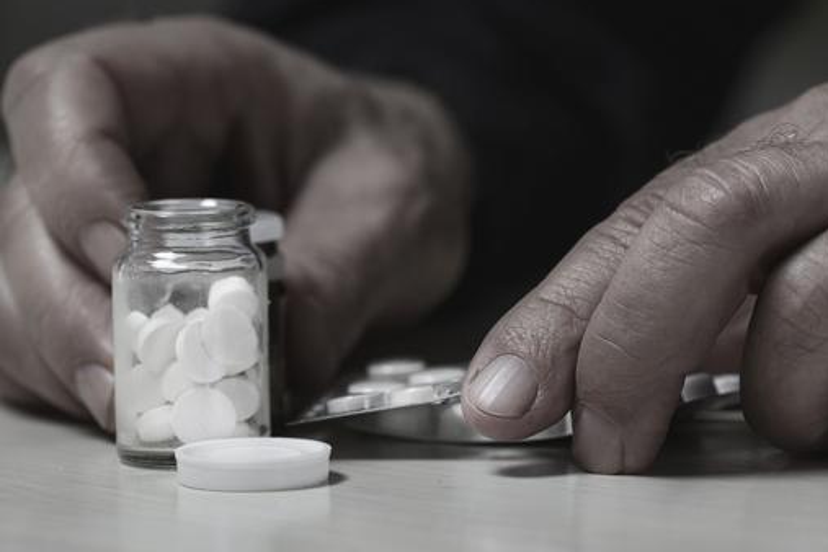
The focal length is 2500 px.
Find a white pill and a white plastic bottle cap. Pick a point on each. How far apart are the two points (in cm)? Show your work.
White pill: pixel (231, 338), depth ≈ 46.6 cm
White plastic bottle cap: pixel (253, 464), depth ≈ 44.6 cm
Offset in the image plane ≈ 2.2 cm
Depth offset = 46.6 - 44.6 = 2.0 cm
Straight-line distance = √(offset in the image plane² + depth offset²) = √(2.2² + 2.0²) = 3.0 cm
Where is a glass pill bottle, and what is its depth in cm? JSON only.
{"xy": [188, 330], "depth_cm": 46.5}
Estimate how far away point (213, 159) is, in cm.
61.9
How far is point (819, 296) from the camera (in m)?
0.454
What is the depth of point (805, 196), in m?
0.455
